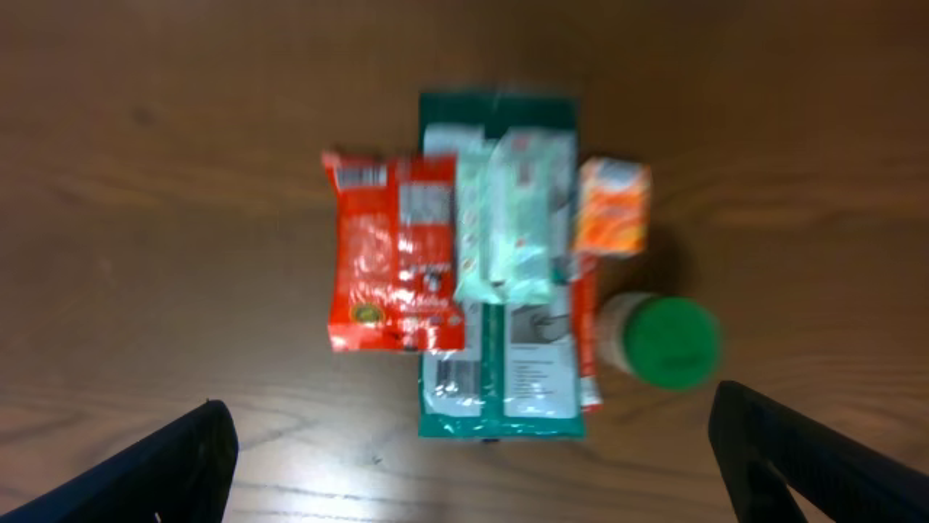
The red snack bag seen at (395, 313) - right of the hand or not?
no

Is the red snack bag seen at (395, 313) beyond where the jaws end up after a 25in advance along their pointing direction?
no

